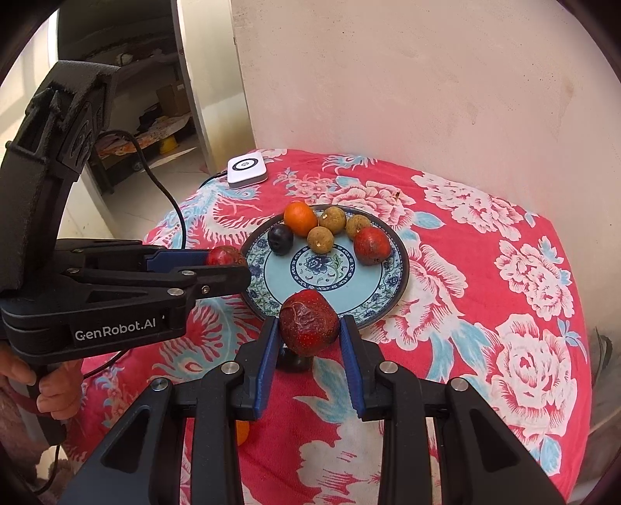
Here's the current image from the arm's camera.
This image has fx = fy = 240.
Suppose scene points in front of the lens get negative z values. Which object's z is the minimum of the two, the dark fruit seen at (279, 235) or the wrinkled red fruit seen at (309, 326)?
the dark fruit
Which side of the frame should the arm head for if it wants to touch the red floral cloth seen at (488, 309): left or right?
right
